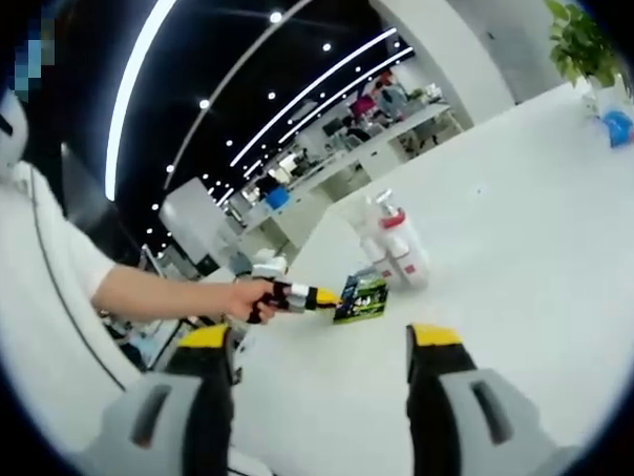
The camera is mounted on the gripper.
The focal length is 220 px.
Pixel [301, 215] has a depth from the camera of 301cm.
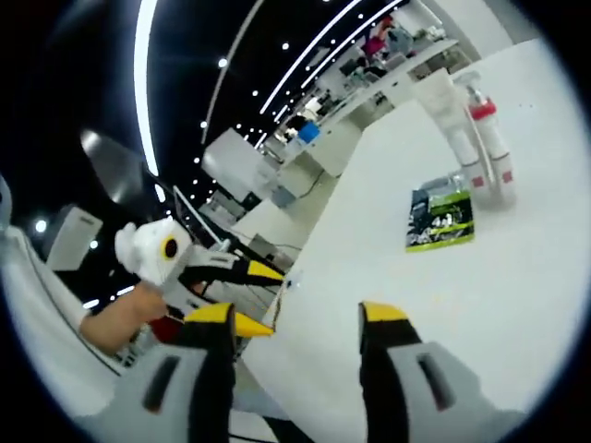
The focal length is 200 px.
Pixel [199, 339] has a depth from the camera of 7cm.
